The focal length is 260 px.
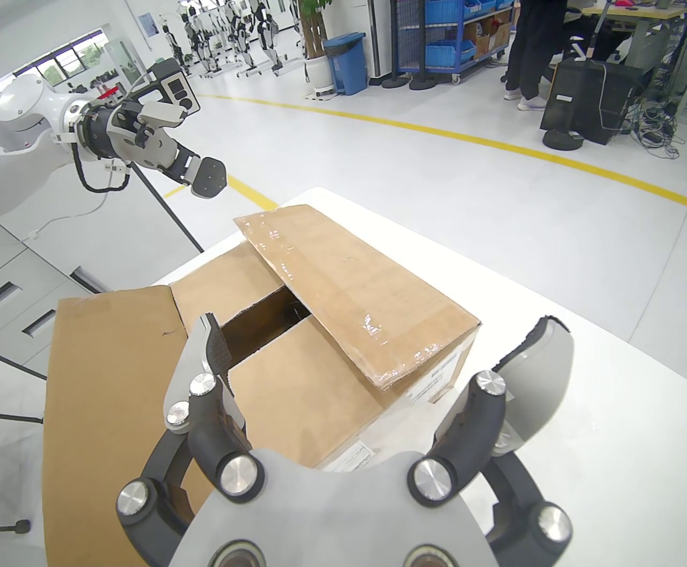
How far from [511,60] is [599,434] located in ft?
9.850

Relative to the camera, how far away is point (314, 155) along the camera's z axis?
2.264 metres

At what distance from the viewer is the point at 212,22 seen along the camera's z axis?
3.651 m

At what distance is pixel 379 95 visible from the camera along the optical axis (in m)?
2.866

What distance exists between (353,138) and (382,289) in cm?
243.6

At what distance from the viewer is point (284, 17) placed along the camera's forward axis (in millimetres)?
4014

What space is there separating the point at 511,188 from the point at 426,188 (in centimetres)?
48.0

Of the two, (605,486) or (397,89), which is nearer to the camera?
(605,486)

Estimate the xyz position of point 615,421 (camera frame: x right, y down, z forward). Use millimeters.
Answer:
(325, 159, 287)

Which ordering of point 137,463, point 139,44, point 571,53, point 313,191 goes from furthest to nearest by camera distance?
point 139,44 > point 571,53 > point 313,191 > point 137,463

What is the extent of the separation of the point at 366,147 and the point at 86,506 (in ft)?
7.919

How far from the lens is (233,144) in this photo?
9.222 feet

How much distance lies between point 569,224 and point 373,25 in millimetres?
3018

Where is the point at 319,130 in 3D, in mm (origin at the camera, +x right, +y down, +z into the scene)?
(-209, -1540, 2580)

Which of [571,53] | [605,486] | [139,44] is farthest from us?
[139,44]

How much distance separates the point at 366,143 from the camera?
86.39 inches

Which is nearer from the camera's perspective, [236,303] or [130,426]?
[130,426]

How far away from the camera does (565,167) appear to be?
4.952 feet

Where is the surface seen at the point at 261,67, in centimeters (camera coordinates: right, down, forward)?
(-133.8, -368.8, 424.5)

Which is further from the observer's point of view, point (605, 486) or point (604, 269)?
point (604, 269)

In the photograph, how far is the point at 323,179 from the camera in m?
1.983

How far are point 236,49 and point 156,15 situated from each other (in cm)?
121.2

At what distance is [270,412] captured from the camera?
210mm
